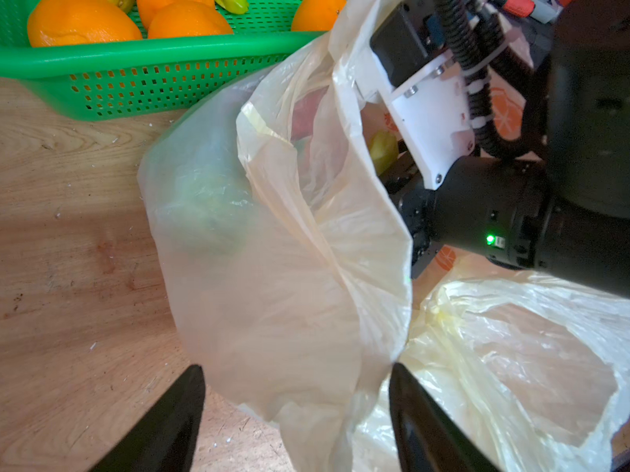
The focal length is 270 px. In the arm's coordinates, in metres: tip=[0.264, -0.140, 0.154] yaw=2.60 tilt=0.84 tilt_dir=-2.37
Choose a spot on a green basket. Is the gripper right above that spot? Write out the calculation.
Green basket: pixel (108, 81)
Spot straight below the gripper: (246, 349)
Error right in the picture ≈ -0.112 m
Error up in the picture ≈ 0.168 m
Picture right, in the arm's axes = (cos(yaw), sin(yaw)) = (cos(2.60), sin(2.60)) = (-0.857, 0.516)
Picture up, in the arm's axes = (-sin(yaw), cos(yaw)) = (-0.516, -0.857)
Move = error right × picture right + error up × picture up = -0.112 × (-0.857, 0.516) + 0.168 × (-0.516, -0.857) = (0.009, -0.202) m
Goal = tip + move = (0.264, -0.140) + (0.009, -0.202) = (0.273, -0.342) m
Distance to move = √(0.009² + (-0.202)²) = 0.202 m
Lined up (within 0.02 m)? 0.202 ≥ 0.02, so no
